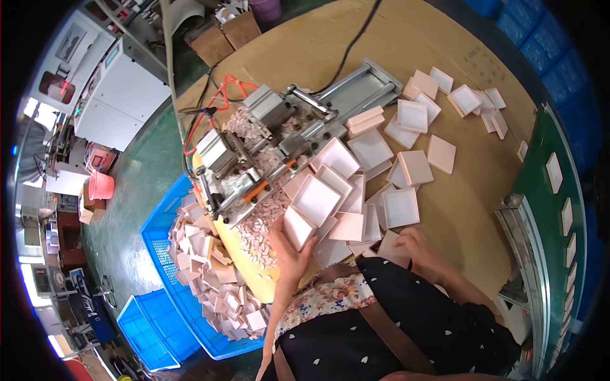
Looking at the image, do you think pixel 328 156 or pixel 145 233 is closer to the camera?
pixel 328 156

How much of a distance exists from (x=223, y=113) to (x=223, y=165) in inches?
9.44

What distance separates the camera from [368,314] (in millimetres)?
200

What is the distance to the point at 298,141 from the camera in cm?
36.6

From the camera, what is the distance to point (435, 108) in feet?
1.333

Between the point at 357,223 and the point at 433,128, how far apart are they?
327 mm

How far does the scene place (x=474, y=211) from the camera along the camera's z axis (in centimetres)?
39.3

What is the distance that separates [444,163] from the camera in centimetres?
40.3

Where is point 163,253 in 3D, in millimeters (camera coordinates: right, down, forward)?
(-811, 328, 802)

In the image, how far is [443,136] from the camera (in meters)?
0.418

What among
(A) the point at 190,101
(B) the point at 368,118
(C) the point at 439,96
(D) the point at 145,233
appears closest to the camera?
(B) the point at 368,118

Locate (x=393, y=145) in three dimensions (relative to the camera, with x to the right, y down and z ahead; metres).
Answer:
(0.203, -0.120, 0.444)

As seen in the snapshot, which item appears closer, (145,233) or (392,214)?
(392,214)

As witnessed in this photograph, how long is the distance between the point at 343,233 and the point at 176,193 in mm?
817

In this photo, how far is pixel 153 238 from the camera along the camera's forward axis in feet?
2.614

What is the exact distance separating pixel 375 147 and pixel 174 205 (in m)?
0.947

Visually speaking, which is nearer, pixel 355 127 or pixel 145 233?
pixel 355 127

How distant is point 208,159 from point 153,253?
2.732ft

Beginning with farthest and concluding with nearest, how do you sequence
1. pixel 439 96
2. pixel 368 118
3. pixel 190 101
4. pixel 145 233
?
pixel 145 233 → pixel 190 101 → pixel 439 96 → pixel 368 118

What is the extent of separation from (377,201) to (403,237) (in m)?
0.107

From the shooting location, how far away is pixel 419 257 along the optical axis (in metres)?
0.320

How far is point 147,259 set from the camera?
52.68 inches

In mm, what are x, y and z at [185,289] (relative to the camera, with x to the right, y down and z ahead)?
(-674, 514, 788)
